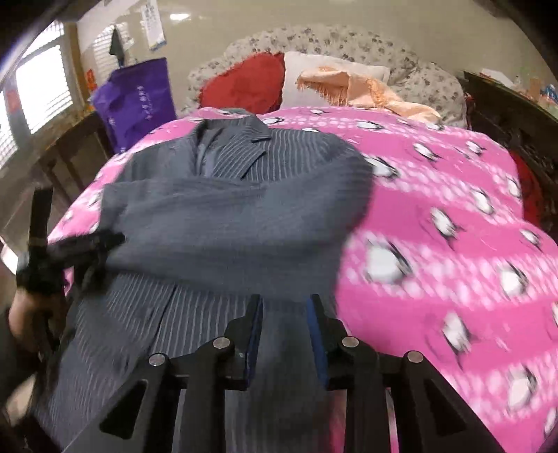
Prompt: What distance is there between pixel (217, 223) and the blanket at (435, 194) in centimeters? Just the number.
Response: 28.3

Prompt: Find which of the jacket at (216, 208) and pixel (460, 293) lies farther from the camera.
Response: jacket at (216, 208)

